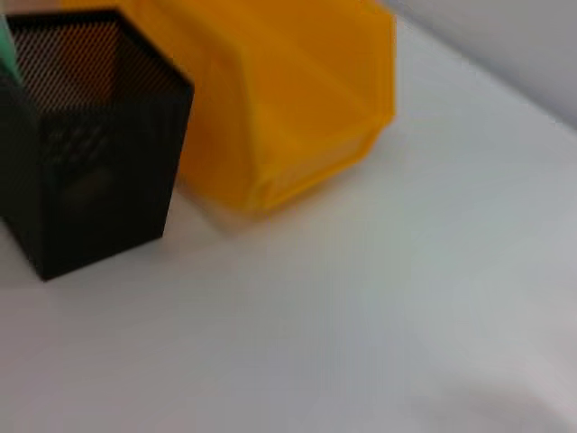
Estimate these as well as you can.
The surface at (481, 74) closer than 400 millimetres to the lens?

No.

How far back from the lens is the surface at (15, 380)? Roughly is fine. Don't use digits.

Two hundred forty-seven millimetres.

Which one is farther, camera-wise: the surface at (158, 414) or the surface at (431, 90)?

The surface at (431, 90).

